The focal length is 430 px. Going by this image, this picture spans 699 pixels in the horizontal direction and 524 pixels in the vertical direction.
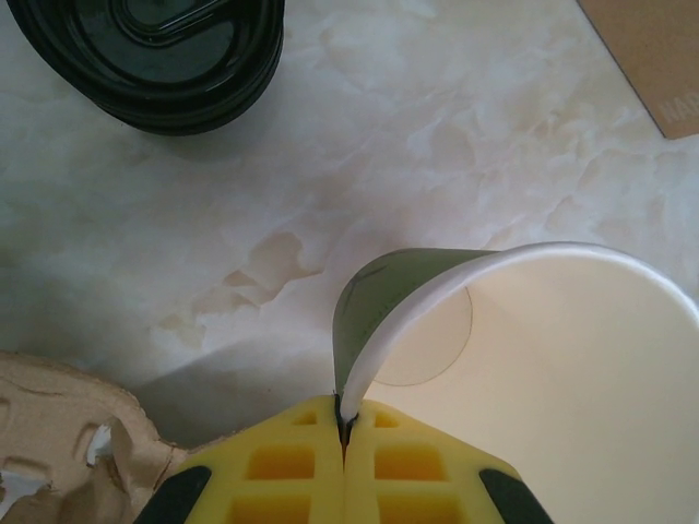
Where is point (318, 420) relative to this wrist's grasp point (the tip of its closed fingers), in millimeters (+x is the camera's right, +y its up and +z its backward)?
(-5, 5, 13)

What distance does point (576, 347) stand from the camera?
126mm

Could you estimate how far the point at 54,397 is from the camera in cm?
19.2

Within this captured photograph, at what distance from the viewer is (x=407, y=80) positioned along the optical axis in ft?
0.68

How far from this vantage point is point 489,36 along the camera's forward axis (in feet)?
0.69

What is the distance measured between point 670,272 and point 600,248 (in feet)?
0.64

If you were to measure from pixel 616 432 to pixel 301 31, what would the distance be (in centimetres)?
20.0

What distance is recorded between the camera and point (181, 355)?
0.20m

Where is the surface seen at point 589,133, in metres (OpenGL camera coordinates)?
(0.128, 0.068, -0.221)

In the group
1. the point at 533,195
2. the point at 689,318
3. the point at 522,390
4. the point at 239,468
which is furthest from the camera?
the point at 533,195

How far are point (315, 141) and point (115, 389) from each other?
0.13 m

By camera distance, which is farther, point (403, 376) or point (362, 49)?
point (362, 49)

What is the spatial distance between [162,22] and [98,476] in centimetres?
19.6

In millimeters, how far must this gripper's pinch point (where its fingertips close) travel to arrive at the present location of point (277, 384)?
122

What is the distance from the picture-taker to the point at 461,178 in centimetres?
21.4

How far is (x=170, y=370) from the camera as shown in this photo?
7.94 inches

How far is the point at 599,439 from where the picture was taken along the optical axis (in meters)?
0.12

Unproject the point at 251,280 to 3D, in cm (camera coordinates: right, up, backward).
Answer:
(-4.3, -0.7, -20.4)

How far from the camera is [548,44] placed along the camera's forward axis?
0.21 m

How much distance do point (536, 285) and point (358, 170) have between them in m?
0.11

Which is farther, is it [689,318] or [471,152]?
[471,152]

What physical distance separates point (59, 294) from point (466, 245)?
7.62 inches

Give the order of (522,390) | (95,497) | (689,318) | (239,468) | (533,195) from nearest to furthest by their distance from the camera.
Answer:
1. (239,468)
2. (689,318)
3. (522,390)
4. (95,497)
5. (533,195)

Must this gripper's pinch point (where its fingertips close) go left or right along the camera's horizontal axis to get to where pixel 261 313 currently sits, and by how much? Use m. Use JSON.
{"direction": "left", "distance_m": 0.039}

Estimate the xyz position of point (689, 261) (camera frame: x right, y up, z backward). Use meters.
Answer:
(0.190, 0.002, -0.232)

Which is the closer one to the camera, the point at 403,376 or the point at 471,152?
the point at 403,376

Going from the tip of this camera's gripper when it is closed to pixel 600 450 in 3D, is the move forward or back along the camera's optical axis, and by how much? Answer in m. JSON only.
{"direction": "forward", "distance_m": 0.025}
